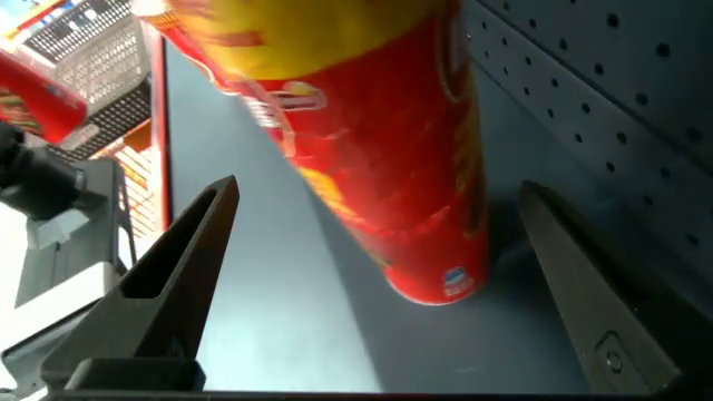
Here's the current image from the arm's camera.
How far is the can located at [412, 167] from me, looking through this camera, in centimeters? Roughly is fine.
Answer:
The can located at [412, 167] sits about 10 centimeters away.
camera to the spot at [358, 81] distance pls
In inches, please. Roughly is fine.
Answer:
Approximately 3 inches.
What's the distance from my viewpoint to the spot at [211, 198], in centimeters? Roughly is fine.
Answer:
The camera is 11 centimeters from the spot at [211, 198].
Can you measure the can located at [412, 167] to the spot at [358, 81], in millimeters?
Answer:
The distance is about 34 millimeters.
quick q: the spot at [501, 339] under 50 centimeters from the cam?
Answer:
yep
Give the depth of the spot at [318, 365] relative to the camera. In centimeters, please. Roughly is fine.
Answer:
Estimated at 22 centimeters.
